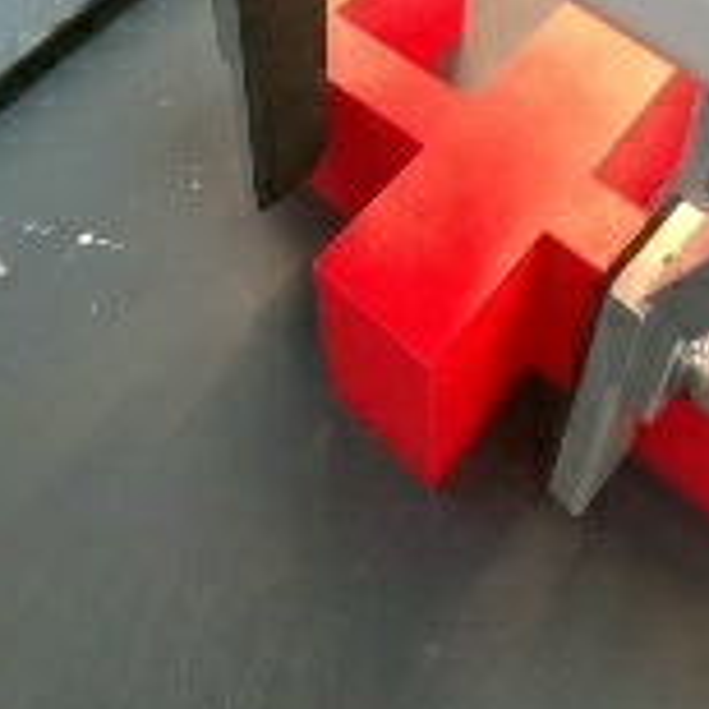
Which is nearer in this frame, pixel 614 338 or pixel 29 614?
pixel 614 338

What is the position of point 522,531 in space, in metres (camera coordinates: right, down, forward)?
(0.034, 0.027, 0.142)

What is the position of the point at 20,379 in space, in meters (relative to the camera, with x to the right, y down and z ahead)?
(-0.079, 0.005, 0.172)

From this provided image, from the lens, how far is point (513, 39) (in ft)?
0.730

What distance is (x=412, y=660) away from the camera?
13.0cm

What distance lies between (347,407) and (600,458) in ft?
0.188

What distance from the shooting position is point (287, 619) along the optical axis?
137mm

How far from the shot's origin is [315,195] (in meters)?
0.195

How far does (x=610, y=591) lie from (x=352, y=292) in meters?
0.065

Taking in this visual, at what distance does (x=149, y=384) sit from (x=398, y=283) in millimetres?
66

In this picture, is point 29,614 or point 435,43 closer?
point 29,614

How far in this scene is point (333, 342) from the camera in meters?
0.150

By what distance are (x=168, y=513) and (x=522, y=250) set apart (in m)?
0.082

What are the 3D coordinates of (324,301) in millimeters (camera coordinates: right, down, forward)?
(-6, -8, 144)

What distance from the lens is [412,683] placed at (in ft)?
0.421

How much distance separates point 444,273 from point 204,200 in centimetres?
8.6

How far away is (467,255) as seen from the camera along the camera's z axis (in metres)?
0.138

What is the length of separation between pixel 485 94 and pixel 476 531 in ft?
0.235

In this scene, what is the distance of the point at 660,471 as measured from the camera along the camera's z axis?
0.145 m

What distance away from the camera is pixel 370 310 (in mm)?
133

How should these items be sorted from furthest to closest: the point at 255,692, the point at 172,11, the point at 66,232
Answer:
the point at 172,11
the point at 66,232
the point at 255,692

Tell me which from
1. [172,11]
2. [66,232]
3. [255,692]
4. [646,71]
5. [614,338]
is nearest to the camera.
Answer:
[614,338]

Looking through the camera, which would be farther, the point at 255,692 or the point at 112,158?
the point at 112,158
